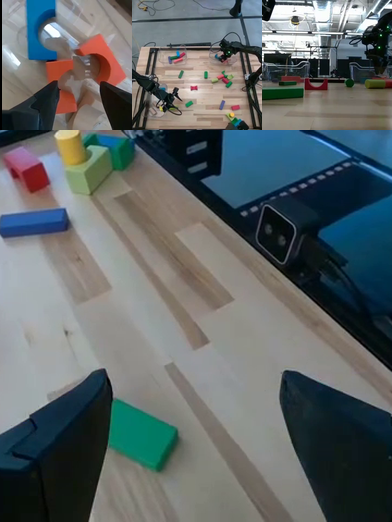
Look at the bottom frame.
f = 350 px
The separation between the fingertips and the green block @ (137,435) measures 14 cm.
